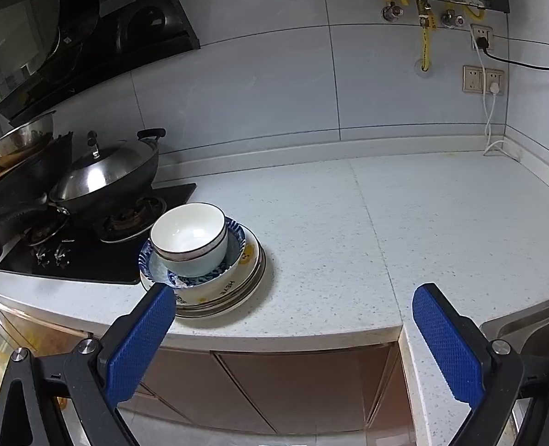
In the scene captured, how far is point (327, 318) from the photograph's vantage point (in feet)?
1.130

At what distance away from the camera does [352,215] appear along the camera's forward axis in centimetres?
52.1

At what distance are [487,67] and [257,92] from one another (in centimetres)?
66.8

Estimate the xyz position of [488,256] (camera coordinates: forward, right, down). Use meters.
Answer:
(0.356, 0.343, 0.062)

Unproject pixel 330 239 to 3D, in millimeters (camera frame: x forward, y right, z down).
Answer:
(475, 96, 28)

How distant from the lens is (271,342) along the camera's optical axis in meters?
0.345

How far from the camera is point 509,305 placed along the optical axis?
0.901ft

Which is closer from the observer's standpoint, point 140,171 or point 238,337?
point 238,337

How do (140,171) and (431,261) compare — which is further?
(140,171)

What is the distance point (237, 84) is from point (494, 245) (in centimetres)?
68.0

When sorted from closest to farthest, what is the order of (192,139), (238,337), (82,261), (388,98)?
(238,337)
(82,261)
(388,98)
(192,139)

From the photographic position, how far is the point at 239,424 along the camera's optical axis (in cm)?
69.5

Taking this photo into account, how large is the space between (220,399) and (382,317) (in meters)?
0.446

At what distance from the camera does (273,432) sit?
0.741 m

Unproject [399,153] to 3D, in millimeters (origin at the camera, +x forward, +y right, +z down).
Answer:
(716, 348, -190)

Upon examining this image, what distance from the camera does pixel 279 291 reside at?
39.7cm

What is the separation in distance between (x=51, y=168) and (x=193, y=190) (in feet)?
1.370

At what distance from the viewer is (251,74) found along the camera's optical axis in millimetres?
642

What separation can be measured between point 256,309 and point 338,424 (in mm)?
580

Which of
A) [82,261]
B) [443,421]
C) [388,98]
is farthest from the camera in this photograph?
[388,98]

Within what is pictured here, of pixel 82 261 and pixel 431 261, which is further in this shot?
pixel 82 261

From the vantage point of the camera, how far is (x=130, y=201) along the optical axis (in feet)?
1.800

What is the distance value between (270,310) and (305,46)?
59.6 centimetres
